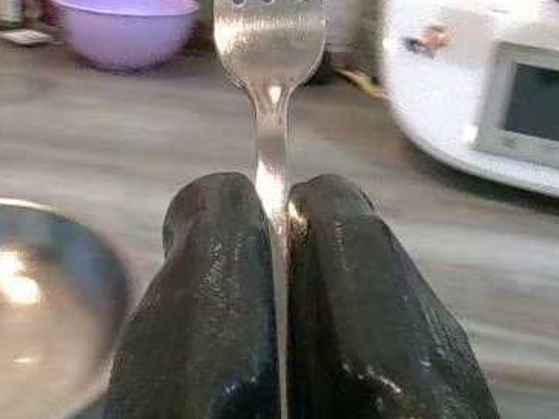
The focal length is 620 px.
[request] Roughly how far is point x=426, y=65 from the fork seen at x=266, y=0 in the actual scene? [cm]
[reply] About 34.8 cm.
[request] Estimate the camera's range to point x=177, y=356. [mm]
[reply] About 59 mm.
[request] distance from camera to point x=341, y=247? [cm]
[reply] About 7.5 cm.
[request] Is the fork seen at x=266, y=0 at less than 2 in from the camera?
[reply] No.
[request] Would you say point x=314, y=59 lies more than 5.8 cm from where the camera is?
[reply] Yes.
